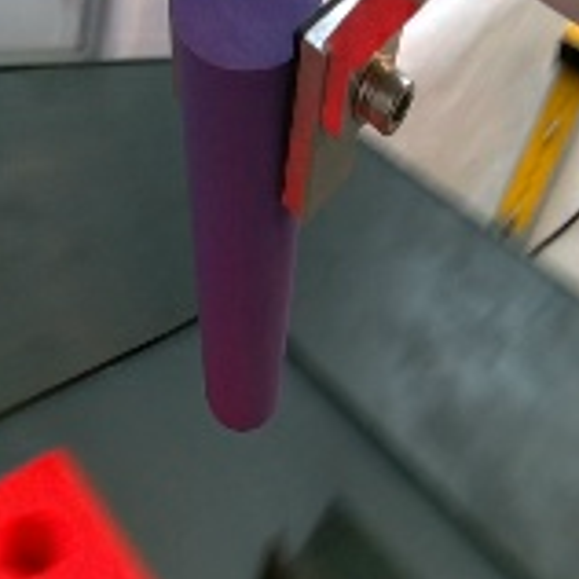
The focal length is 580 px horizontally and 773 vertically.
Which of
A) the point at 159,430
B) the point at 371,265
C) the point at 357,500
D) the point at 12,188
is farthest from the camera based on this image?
the point at 371,265

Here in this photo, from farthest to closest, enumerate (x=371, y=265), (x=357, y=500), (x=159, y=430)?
(x=371, y=265), (x=357, y=500), (x=159, y=430)

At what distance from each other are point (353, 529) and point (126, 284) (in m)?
0.258

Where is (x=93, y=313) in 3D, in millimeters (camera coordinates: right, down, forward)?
(-176, 16, 500)

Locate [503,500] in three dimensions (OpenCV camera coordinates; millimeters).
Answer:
(188, 140, 543)

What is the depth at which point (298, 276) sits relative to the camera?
64.2 centimetres

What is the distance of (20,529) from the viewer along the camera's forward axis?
0.337 meters

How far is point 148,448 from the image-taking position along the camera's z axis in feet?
1.553

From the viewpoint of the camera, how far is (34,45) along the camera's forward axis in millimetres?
1018

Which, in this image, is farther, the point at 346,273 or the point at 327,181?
the point at 346,273

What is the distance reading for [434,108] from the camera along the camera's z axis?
0.704 meters

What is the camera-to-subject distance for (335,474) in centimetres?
53.5

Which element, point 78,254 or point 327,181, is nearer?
point 327,181

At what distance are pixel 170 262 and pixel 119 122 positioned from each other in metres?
0.116

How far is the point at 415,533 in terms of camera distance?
0.524m

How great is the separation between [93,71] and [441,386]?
0.406 meters

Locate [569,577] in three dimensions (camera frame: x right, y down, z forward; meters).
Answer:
(0.231, 0.179, 0.519)

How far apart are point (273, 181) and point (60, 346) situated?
0.391 meters

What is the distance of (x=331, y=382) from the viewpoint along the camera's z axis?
1.974 feet

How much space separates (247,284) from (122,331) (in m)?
0.390

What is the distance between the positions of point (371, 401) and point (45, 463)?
1.073 feet

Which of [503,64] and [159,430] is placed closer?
[159,430]

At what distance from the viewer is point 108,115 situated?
53.1cm
